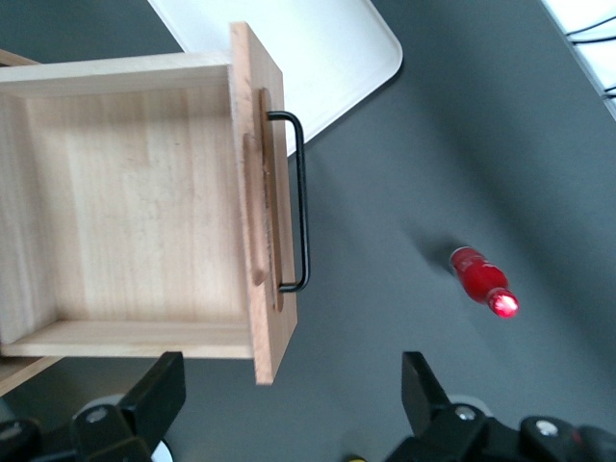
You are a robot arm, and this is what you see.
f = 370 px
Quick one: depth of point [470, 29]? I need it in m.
roughly 0.531 metres
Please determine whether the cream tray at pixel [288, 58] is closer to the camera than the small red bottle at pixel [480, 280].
no
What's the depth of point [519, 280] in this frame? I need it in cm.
roughly 57.5 centimetres
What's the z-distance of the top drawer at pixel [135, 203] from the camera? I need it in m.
roughly 0.428 metres
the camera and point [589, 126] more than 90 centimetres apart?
no
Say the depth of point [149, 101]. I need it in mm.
roughly 407 millimetres
